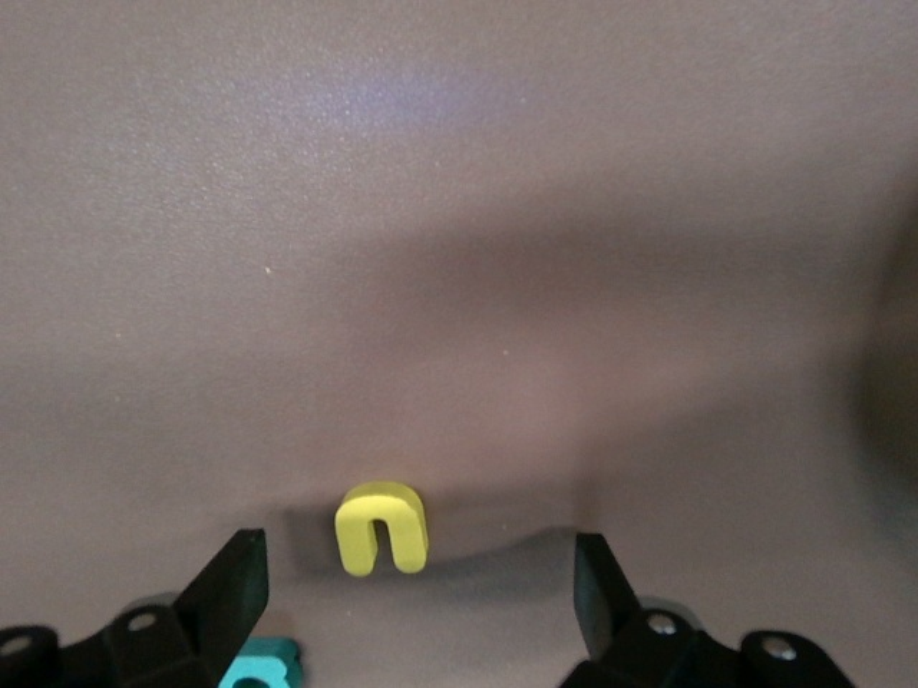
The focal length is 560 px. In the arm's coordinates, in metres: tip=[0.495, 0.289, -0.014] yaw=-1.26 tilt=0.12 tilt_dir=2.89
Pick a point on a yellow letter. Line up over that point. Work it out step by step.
Yellow letter: pixel (390, 502)
Spot straight below the gripper: (425, 548)
Offset right in the image ≈ -0.008 m
Offset up in the image ≈ 0.022 m
Image right, in the arm's axes = (cos(yaw), sin(yaw)) = (cos(-1.26), sin(-1.26)) = (0.306, -0.952)
Image up, in the arm's axes = (-sin(yaw), cos(yaw)) = (0.952, 0.306)
Move = offset right * image right + offset up * image up = -0.008 * (0.306, -0.952) + 0.022 * (0.952, 0.306) = (0.018, 0.014) m
Target = tip + move = (0.495, 0.289) + (0.018, 0.014) = (0.513, 0.303) m
Distance to move = sqrt(0.018^2 + 0.014^2) = 0.023 m
Lined up already (within 0.02 m)? 0.023 >= 0.02, so no
